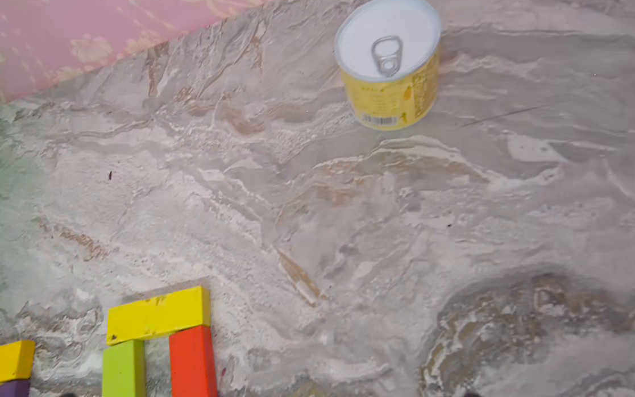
1. Give the depth of the surface at <457, 111> relative to the camera. (Unit: centimeters) Answer in a sentence.
From the lens, the surface at <457, 111> is about 32.4 centimetres away.
2. What depth does the camera see the surface at <193, 216> at? (Unit: centimeters) Answer in a sentence.
The distance between the lens and the surface at <193, 216> is 33.9 centimetres.
3. Who's farther from the camera here, the surface at <32, 114> or the surface at <189, 281>? Answer in a sentence.
Of the surface at <32, 114> and the surface at <189, 281>, the one sitting further away is the surface at <32, 114>.
